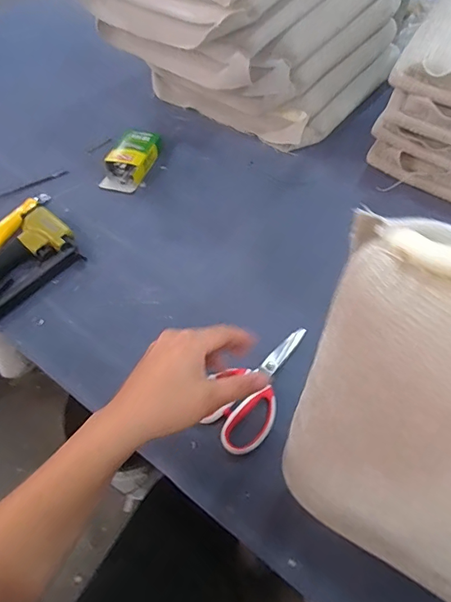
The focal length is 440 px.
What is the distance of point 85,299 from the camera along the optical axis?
27.01 inches

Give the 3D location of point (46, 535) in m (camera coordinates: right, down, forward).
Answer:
(-0.147, 0.190, 0.380)

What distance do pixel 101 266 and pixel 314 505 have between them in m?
0.474

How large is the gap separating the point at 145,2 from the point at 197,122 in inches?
10.87

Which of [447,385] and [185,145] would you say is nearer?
[447,385]

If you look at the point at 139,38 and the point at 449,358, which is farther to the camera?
the point at 139,38

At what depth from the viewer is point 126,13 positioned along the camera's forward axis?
2.711 feet

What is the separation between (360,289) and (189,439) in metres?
0.396

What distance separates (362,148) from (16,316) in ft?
2.358

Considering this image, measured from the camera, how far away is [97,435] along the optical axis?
0.398m

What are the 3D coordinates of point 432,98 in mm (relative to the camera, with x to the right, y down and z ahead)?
(315, -308, 640)

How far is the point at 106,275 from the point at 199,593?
18.99 inches

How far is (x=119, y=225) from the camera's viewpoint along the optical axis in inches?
31.09

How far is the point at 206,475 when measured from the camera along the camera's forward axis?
54.1 cm

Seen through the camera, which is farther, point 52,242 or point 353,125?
point 353,125

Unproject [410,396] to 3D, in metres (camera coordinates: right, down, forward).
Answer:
(0.092, 0.047, 0.222)

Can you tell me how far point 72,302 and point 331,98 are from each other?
2.156 feet

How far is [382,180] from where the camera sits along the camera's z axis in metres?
0.830

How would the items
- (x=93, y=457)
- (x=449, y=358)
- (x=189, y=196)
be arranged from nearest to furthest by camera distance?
(x=449, y=358), (x=93, y=457), (x=189, y=196)

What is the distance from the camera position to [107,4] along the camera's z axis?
0.825 metres

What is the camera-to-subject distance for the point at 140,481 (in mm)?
1009

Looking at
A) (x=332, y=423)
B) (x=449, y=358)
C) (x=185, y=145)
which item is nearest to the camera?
(x=449, y=358)

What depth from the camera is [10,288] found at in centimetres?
68.4
